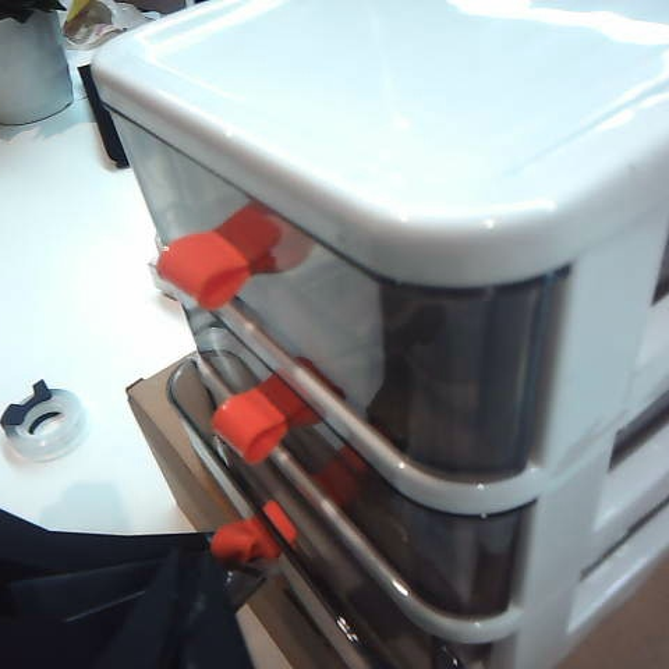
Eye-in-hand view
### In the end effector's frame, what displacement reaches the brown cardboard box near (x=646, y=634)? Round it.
5 inches right, then 3 inches down, then 2 inches forward

